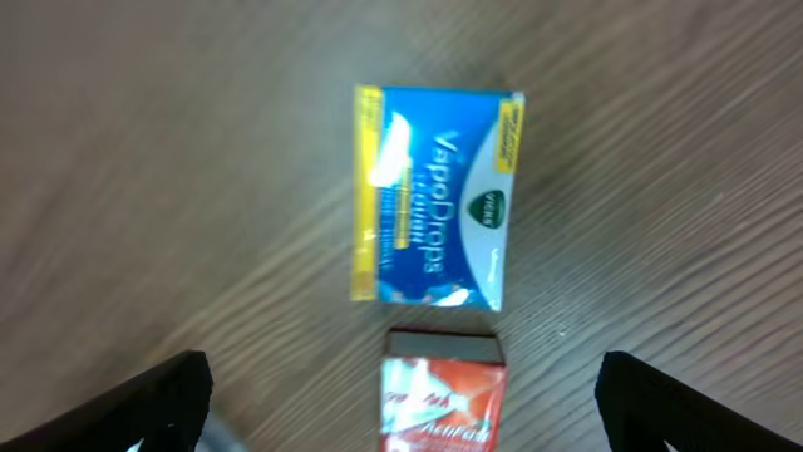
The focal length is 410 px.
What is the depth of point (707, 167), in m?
0.22
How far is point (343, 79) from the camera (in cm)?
22.1
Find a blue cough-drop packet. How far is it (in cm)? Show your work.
Position in the image: (439, 136)
Edge pixels: (431, 304), (440, 89)
Apparent size = √((440 - 431)² + (304 - 89)²) = 215 px
True size ≈ 10.8 cm
Distance from the camera = focal length · true size / apparent size = 410 · 10.8 / 215 = 20.6 cm
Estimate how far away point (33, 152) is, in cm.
24.6
